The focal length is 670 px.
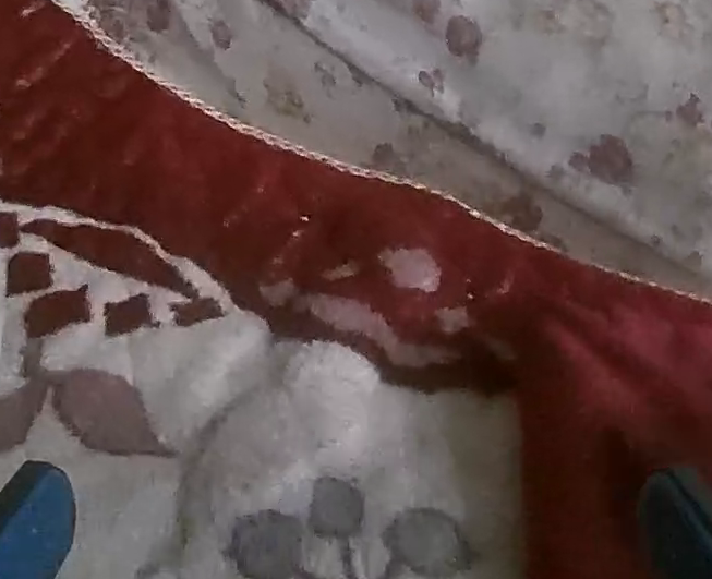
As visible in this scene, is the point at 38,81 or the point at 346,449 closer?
the point at 346,449

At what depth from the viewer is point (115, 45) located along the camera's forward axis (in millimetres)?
344

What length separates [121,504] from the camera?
0.630ft

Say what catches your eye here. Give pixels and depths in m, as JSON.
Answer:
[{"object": "fleecy blanket", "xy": [105, 480], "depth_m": 0.199}]

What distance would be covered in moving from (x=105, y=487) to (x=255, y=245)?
5.47 inches

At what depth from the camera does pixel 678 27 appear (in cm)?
29.0

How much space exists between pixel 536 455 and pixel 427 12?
0.743 ft

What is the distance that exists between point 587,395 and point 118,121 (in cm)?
25.9

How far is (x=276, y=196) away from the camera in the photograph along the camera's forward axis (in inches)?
12.86

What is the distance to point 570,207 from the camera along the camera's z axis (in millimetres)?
332

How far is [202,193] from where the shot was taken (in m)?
0.32

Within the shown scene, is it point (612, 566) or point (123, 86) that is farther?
point (123, 86)

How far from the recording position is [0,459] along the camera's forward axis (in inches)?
7.97

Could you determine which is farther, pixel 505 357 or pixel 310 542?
pixel 505 357

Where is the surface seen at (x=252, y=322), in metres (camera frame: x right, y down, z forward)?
(-0.041, 0.013, 0.262)

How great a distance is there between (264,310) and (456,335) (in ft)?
0.26

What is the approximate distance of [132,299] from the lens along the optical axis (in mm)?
271

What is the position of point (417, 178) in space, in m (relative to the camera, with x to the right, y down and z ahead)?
(0.032, -0.058, 0.349)
